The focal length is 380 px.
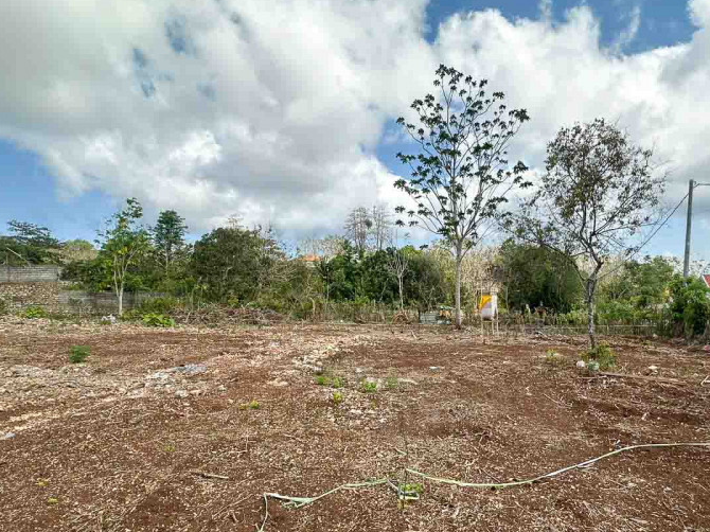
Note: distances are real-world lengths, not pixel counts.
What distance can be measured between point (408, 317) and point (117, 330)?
733cm

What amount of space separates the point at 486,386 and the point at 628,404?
1456mm

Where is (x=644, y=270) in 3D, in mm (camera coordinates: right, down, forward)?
(12710, 230, 14561)

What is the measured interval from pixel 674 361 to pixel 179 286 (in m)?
12.9

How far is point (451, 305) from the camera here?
13.2 meters

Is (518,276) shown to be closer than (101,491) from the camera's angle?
No

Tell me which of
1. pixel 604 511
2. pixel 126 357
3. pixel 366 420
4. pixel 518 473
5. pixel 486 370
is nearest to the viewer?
pixel 604 511

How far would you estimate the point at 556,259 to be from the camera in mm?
11191

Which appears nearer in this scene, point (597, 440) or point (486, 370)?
point (597, 440)

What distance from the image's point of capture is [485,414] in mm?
3204

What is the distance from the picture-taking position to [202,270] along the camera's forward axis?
43.3 feet

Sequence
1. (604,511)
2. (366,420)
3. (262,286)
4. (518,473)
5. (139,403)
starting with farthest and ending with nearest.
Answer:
(262,286) > (139,403) > (366,420) > (518,473) > (604,511)

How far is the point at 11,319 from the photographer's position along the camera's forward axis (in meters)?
10.5

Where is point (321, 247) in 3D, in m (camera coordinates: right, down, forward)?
(-1.23, -0.69, 17.78)

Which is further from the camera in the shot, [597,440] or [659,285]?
[659,285]

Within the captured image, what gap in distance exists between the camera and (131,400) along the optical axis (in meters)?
3.99

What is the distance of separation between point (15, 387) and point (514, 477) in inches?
197

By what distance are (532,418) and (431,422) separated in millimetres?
937

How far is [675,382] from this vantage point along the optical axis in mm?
3887

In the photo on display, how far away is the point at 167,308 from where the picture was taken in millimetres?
11855

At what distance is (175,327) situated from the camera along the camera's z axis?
10.1 meters

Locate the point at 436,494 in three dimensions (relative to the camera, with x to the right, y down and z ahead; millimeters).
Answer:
(484, 1334, 2034)

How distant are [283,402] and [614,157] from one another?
8.06 m
